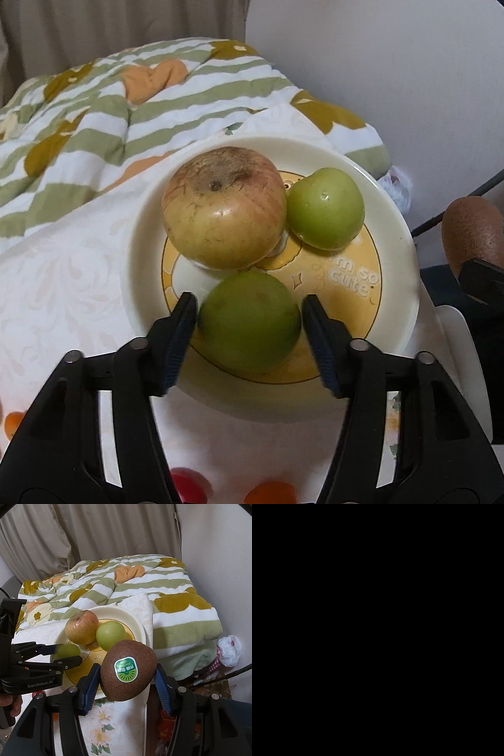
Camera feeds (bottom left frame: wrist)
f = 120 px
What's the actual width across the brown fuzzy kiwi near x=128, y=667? 46 millimeters
